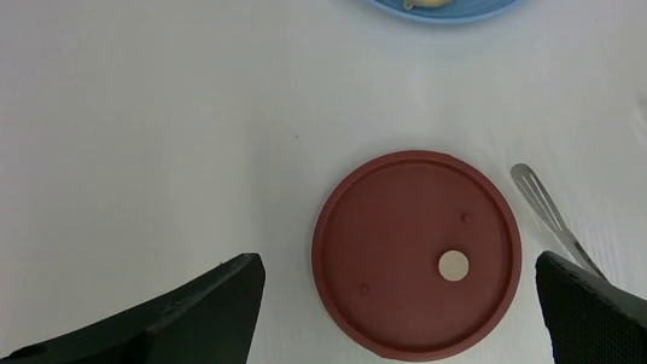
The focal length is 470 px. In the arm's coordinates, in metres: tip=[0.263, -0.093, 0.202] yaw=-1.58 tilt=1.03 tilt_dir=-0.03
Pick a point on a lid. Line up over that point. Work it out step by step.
Lid: pixel (417, 246)
Spot straight below the gripper: (390, 273)
Offset right in the picture ≈ 0.019 m
Offset up in the picture ≈ 0.019 m
Picture right, in the arm's axes = (cos(yaw), sin(yaw)) = (cos(-1.58), sin(-1.58)) = (-0.009, -1.000)
Picture up, in the arm's axes = (-sin(yaw), cos(yaw)) = (1.000, -0.009)
Move = offset right × picture right + offset up × picture up = 0.019 × (-0.009, -1.000) + 0.019 × (1.000, -0.009) = (0.019, -0.019) m
New position = tip + move = (0.263, -0.093) + (0.019, -0.019) = (0.282, -0.112) m
Length of the move = √(0.019² + (-0.019)²) = 0.027 m
Lined up already (within 0.02 m)? 0.027 ≥ 0.02, so no
